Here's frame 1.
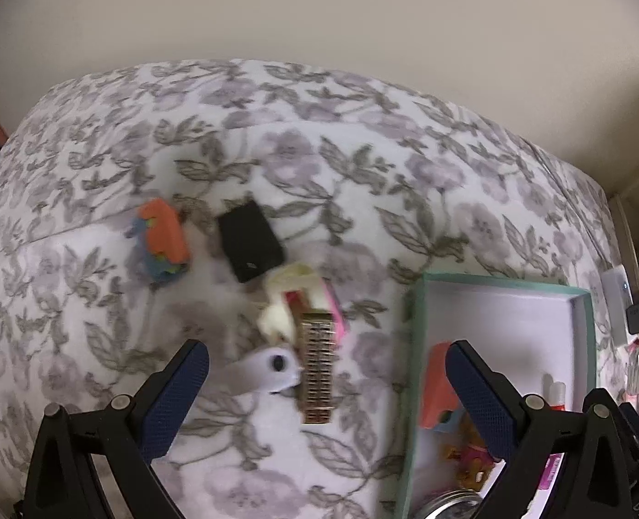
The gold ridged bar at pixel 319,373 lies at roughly 0.167 m from the camera.
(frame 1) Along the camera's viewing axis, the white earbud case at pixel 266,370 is 0.146 m out.
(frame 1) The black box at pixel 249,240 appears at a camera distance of 0.201 m.
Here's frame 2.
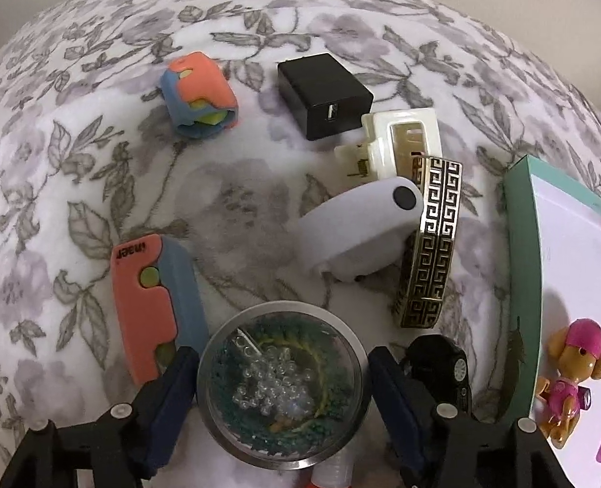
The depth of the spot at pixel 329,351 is 0.110 m.
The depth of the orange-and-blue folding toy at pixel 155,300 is 0.122 m.
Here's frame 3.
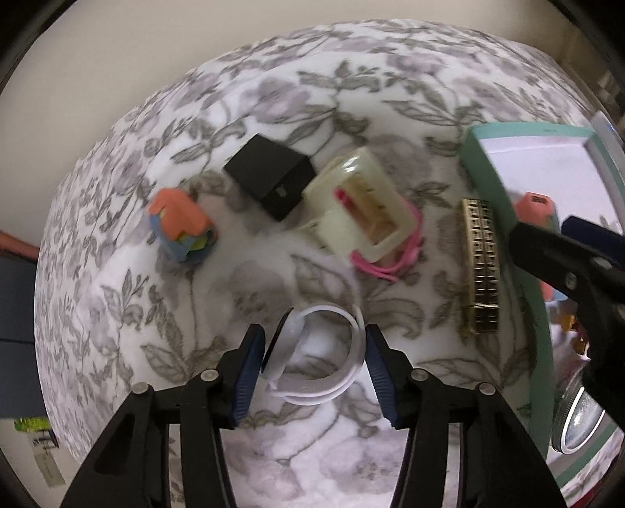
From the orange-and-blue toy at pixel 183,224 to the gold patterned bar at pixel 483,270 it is 0.193 m.
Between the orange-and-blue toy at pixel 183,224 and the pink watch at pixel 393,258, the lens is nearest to the pink watch.
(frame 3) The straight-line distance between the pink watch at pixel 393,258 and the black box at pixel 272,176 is 0.084 m.
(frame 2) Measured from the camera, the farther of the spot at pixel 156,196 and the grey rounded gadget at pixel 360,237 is the spot at pixel 156,196.
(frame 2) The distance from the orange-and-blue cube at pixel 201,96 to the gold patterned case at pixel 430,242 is 0.151 m.
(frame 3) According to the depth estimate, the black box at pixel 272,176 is 0.131 m from the camera.
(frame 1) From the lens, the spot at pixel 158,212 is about 0.213 m away.
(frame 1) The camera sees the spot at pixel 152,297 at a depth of 0.206 m.
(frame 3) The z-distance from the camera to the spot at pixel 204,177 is 0.179 m.
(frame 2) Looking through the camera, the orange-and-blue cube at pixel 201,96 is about 0.161 m away.
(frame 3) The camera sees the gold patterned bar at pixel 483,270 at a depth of 0.108 m.
